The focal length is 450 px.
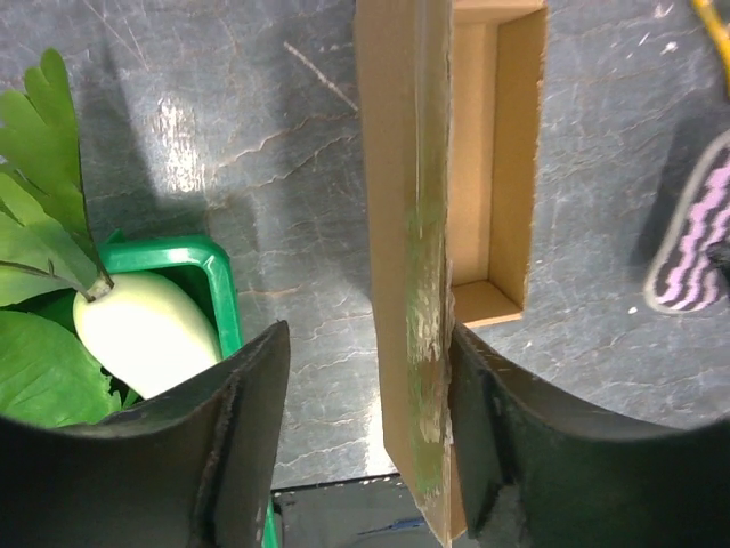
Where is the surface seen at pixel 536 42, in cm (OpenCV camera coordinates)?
(8.8, -12.4, 23.6)

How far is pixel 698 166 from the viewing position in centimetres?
33.4

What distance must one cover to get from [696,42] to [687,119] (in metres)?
0.050

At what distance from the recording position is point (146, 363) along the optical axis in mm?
223

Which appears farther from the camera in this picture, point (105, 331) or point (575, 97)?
point (575, 97)

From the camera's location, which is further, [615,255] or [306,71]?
[615,255]

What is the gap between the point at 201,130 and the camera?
0.255 metres

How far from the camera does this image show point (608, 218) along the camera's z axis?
0.339 metres

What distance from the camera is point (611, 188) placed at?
33.0 centimetres

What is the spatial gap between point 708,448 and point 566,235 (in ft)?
1.066

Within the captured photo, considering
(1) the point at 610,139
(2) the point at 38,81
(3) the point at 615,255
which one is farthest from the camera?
(3) the point at 615,255

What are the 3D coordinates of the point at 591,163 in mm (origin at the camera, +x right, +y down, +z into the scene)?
(157, -80, 318)

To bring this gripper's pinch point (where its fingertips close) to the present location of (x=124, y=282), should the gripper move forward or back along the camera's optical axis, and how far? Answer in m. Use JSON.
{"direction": "forward", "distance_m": 0.064}

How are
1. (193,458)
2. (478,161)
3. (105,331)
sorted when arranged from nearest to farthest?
1. (193,458)
2. (105,331)
3. (478,161)

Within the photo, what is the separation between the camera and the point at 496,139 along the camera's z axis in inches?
11.23

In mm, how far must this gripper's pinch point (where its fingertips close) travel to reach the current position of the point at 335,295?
166

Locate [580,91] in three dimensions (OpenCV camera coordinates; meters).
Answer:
(0.139, -0.122, 0.296)

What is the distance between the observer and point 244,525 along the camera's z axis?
3.77 inches

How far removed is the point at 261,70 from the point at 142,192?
99mm

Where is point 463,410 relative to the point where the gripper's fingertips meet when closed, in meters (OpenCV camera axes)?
(0.026, 0.016, -0.033)

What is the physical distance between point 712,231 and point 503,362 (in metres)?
0.304

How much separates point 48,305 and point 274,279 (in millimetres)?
125

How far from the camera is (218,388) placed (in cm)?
9.0

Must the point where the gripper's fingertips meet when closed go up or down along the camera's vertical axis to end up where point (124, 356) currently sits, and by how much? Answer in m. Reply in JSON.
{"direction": "down", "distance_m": 0.020}

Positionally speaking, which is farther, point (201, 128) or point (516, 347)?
point (516, 347)

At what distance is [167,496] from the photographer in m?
0.060

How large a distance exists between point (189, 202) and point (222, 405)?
0.702ft
